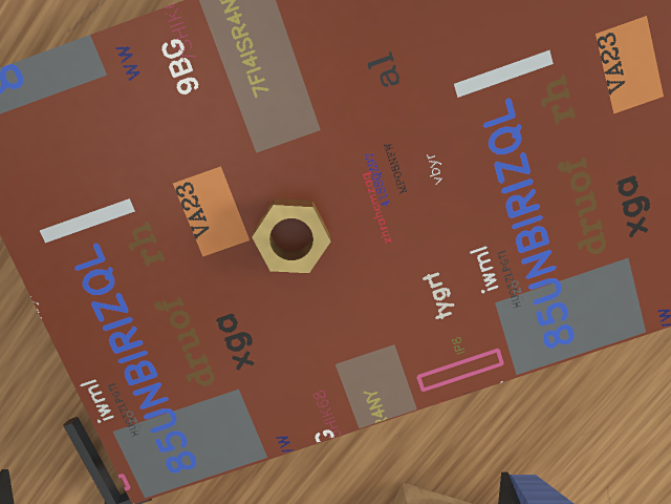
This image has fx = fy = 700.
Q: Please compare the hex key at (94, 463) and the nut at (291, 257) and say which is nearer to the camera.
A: The nut
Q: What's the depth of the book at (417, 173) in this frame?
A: About 204 mm
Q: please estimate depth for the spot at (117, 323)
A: About 211 mm
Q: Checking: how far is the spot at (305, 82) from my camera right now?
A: About 196 mm
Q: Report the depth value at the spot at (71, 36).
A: About 216 mm
